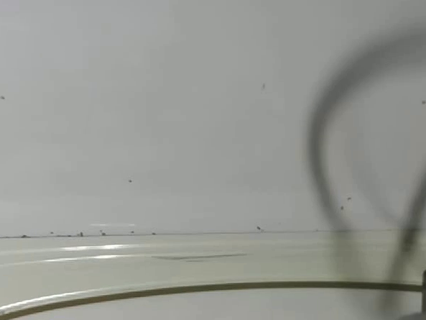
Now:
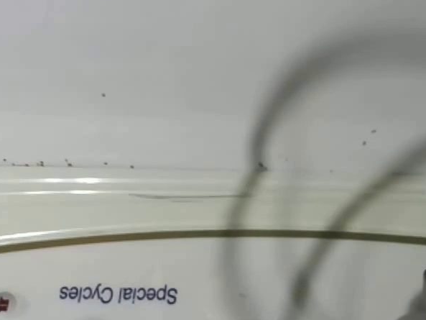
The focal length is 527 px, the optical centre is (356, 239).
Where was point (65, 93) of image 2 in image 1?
[100, 182]
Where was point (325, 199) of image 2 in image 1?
[312, 255]
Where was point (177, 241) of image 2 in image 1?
[192, 294]
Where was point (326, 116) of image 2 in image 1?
[309, 190]
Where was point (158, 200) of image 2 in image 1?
[176, 260]
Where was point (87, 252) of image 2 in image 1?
[120, 306]
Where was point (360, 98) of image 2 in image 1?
[336, 176]
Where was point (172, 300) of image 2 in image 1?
out of view
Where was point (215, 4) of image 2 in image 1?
[216, 115]
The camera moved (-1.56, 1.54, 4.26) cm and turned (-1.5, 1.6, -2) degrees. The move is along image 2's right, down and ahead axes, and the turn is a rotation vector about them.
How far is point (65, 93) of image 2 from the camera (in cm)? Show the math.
Same point in image 1: (100, 182)
Lens distortion: small
Without the rotation = (100, 182) rotated by (1.5, -1.6, 2) degrees = (83, 158)
Parallax in y = 158 - 93 = 65 px
Pixels from centre = 158 - 239 = -81 px
Depth = (focal length * move down - pixels from centre * move ahead) / parallax = (527 * 1.54 - (-81) * 4.26) / 65 = (811.58 - (-345.06)) / 65 = 1156.64 / 65 = 17.8 cm
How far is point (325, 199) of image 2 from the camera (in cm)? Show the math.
Same point in image 1: (312, 255)
Lens distortion: small
Without the rotation = (312, 255) rotated by (1.5, -1.6, 2) degrees = (297, 239)
Parallax in y = 239 - 199 = 40 px
Pixels from centre = 239 - 239 = 0 px
Depth = (focal length * move down - pixels from centre * move ahead) / parallax = (527 * 1.54 - 0 * 4.26) / 40 = (811.58 - 0) / 40 = 811.58 / 40 = 20.3 cm
